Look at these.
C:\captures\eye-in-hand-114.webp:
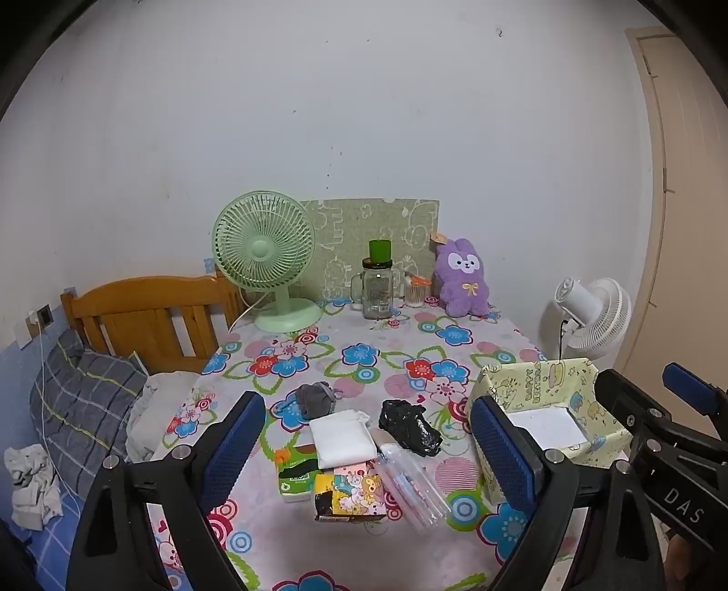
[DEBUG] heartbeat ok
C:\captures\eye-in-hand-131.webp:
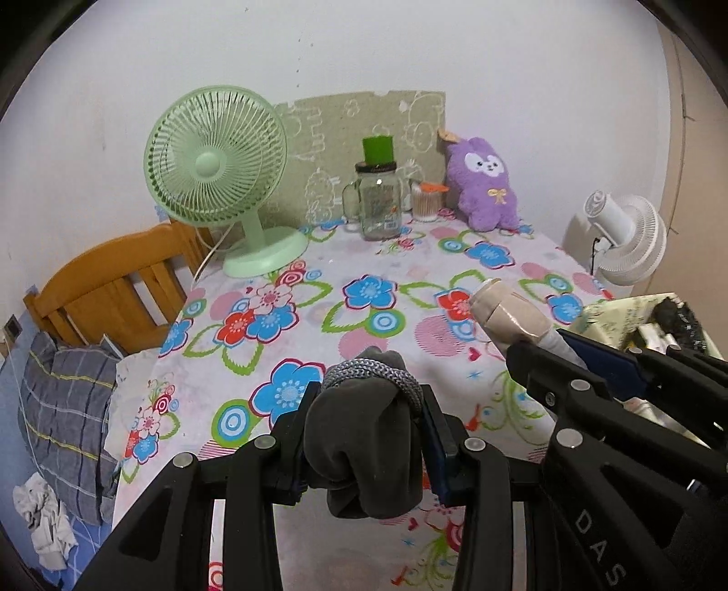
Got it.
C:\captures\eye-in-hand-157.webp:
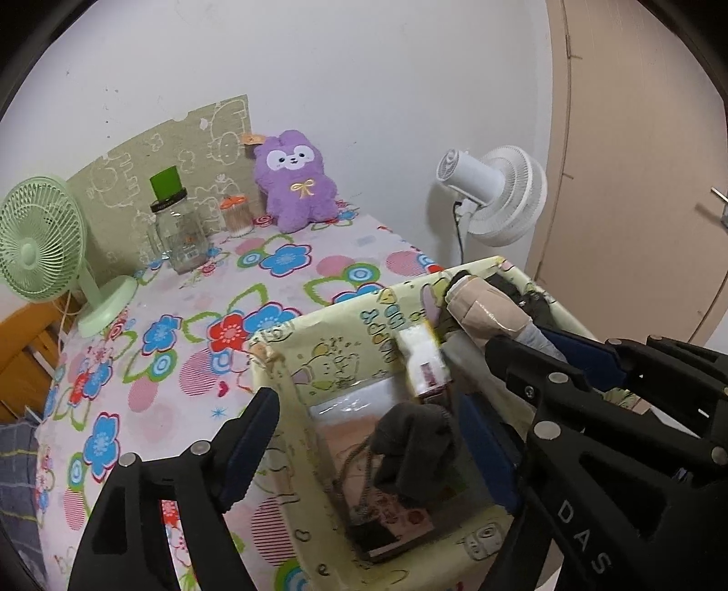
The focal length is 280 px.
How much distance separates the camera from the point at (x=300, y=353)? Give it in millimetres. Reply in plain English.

Depth: 174 mm.

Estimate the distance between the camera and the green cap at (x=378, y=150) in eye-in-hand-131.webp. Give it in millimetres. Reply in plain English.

399 mm, roughly.

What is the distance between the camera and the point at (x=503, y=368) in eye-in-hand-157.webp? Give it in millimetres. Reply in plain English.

Its depth is about 109 mm.

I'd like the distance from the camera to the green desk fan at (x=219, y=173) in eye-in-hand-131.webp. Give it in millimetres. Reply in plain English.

It's 295 mm away.

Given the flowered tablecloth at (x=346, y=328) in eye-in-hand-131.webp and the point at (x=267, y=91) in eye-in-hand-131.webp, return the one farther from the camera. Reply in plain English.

The point at (x=267, y=91) in eye-in-hand-131.webp, it's more distant.

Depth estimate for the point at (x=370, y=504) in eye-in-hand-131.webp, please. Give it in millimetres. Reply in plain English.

The point at (x=370, y=504) in eye-in-hand-131.webp sits about 70 mm away.

